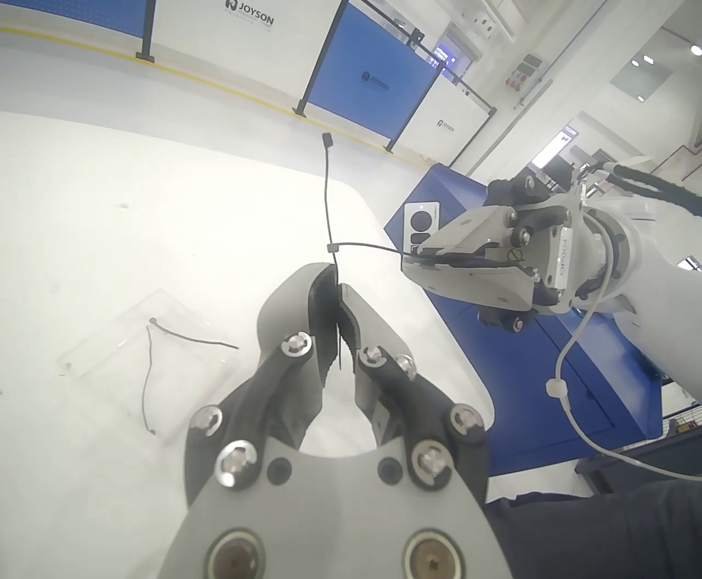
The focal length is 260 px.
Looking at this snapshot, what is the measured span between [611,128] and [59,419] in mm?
6034

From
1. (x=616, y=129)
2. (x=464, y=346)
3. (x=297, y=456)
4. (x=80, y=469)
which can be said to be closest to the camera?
(x=297, y=456)

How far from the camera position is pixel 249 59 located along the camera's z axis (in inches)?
93.69

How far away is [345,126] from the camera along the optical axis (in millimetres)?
3235

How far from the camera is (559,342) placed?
16.84 inches

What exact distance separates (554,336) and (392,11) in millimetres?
3852

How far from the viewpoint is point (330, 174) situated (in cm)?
237.3

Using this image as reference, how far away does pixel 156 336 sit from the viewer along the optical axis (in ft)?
0.809

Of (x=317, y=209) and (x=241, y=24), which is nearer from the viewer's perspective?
(x=317, y=209)

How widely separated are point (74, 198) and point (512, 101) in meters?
5.144

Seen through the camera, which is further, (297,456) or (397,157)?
(397,157)

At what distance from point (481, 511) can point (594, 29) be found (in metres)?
5.466

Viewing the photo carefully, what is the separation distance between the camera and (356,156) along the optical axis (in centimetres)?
299.6

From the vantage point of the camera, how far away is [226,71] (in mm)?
2401

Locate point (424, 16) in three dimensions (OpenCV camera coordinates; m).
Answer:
(1.047, -3.407, 3.023)

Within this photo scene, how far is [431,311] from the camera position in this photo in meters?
0.501

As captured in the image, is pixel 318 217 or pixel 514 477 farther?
pixel 514 477

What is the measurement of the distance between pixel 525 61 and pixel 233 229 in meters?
5.186

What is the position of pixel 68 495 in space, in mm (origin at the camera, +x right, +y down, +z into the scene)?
(-184, 140, 155)

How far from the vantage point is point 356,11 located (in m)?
2.307

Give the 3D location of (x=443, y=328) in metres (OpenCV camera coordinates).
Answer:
(0.193, 0.072, 0.488)

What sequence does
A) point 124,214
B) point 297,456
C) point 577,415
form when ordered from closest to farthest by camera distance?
point 297,456 → point 124,214 → point 577,415

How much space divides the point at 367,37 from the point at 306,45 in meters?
0.627
